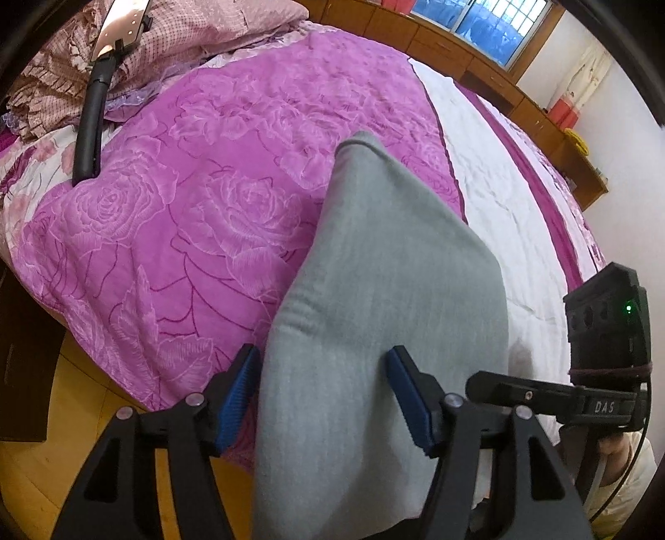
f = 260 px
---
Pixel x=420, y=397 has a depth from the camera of 7.9 centimetres.
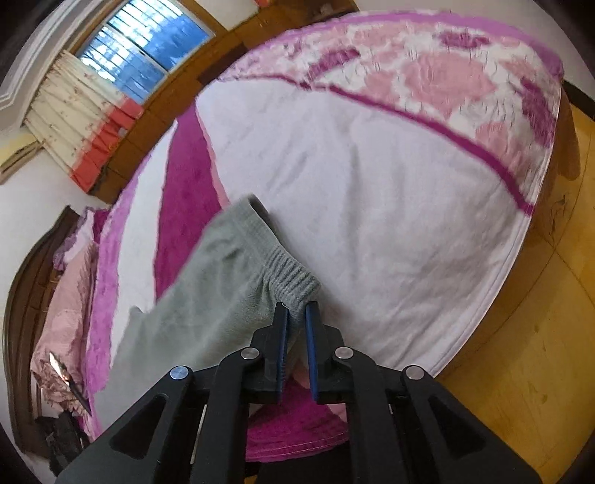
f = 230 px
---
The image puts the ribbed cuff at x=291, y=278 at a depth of 13.7 centimetres.
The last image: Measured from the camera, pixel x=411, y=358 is 11.9 centimetres away.
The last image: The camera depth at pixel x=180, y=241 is 30.2 centimetres.
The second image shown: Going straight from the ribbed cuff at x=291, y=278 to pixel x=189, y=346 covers 13.5 centimetres.
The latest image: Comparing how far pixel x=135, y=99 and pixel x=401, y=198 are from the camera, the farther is pixel x=135, y=99.
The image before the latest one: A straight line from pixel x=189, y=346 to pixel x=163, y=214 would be 8.8 centimetres long.
